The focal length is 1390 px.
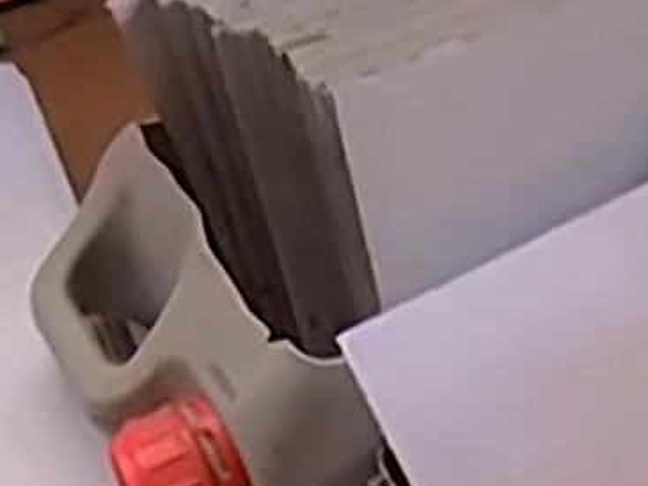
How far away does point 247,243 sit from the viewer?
1.865ft

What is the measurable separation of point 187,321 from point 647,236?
0.613 feet

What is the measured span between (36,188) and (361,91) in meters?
0.229

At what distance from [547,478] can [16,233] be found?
0.373 meters

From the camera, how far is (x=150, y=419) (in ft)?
1.448

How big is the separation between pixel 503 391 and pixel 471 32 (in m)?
0.196

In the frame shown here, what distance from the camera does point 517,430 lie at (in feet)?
0.972

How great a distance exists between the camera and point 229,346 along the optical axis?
1.437 ft

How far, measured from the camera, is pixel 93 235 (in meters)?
0.527

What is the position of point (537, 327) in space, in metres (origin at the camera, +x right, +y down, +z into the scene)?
(0.047, 0.019, 0.306)

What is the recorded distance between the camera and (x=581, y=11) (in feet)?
1.571

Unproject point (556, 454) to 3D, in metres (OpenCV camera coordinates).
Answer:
(0.050, 0.046, 0.296)

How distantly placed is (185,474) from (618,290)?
166 millimetres

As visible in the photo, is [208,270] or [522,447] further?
[208,270]

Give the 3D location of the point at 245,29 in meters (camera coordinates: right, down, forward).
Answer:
(-0.028, -0.076, 0.499)

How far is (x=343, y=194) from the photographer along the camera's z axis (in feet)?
1.534

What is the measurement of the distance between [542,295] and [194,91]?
25.8 cm

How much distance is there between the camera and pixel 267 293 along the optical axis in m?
0.573

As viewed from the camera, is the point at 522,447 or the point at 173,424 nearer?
the point at 522,447

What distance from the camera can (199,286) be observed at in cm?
45.9
